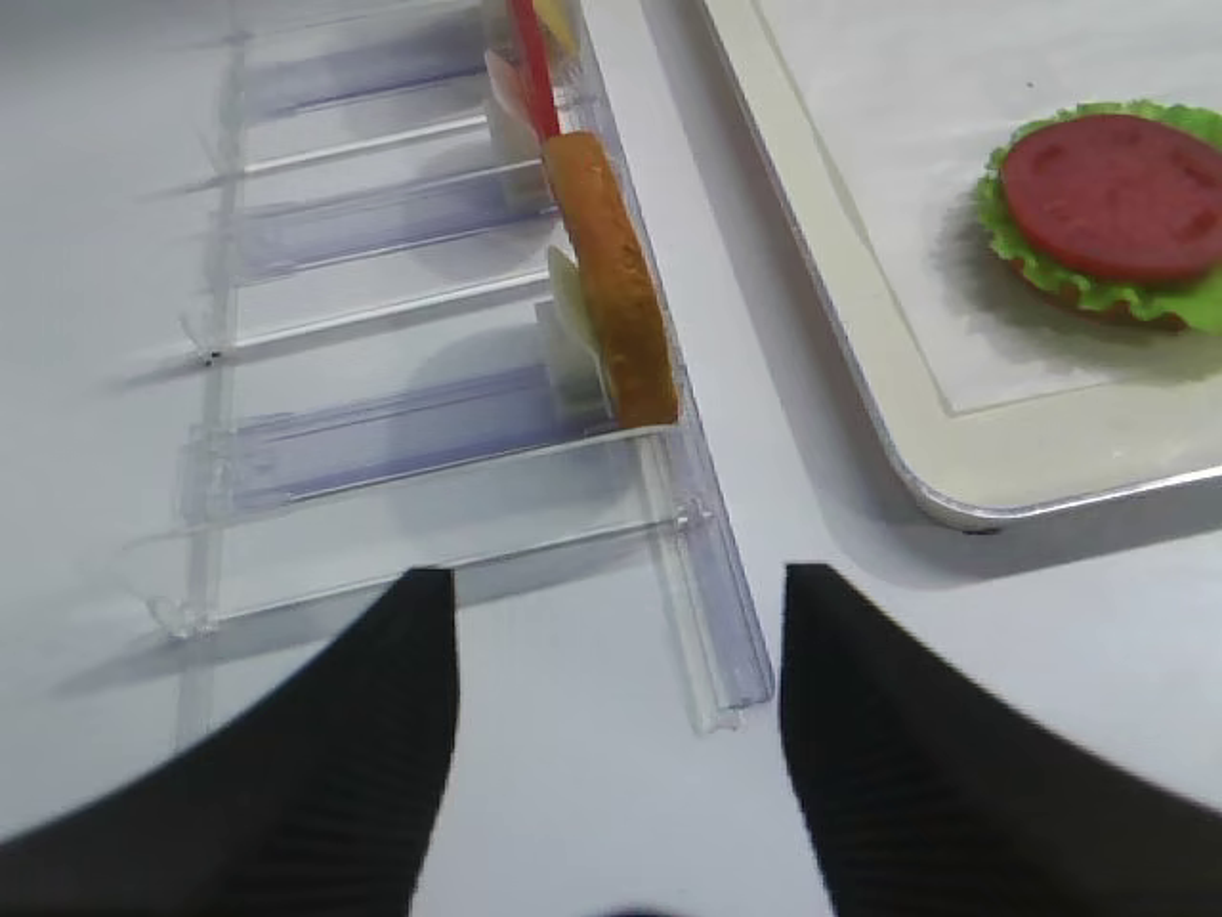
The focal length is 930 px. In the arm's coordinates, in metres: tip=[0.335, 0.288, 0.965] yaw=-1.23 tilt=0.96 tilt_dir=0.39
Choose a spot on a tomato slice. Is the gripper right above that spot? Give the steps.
Tomato slice: at (1114, 195)
Where the gripper would land: (661, 845)
Offset right in the picture ~ 0.168 m
Offset up in the picture ~ 0.201 m
Picture right, in the arm's axes = (cos(yaw), sin(yaw)) = (cos(-1.23), sin(-1.23)) = (0.334, -0.942)
Picture up, in the arm's axes = (-sin(yaw), cos(yaw)) = (0.942, 0.334)
Move = offset right * picture right + offset up * picture up = 0.168 * (0.334, -0.942) + 0.201 * (0.942, 0.334) = (0.245, -0.091) m
New position = tip + move = (0.335, 0.288) + (0.245, -0.091) = (0.580, 0.197) m
Distance to move = sqrt(0.245**2 + (-0.091)**2) = 0.261 m
Lined up (within 0.02 m)? 0.261 >= 0.02, so no
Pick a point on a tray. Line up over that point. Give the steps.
Tray: at (1135, 434)
Where the gripper would land: (661, 845)
Offset right in the picture ~ 0.160 m
Offset up in the picture ~ 0.119 m
Picture right, in the arm's axes = (cos(yaw), sin(yaw)) = (cos(-1.23), sin(-1.23)) = (0.334, -0.942)
Picture up, in the arm's axes = (-sin(yaw), cos(yaw)) = (0.942, 0.334)
Move = offset right * picture right + offset up * picture up = 0.160 * (0.334, -0.942) + 0.119 * (0.942, 0.334) = (0.166, -0.111) m
New position = tip + move = (0.335, 0.288) + (0.166, -0.111) = (0.501, 0.177) m
Distance to move = sqrt(0.166**2 + (-0.111)**2) = 0.200 m
Lined up already (within 0.02 m)? 0.200 >= 0.02, so no
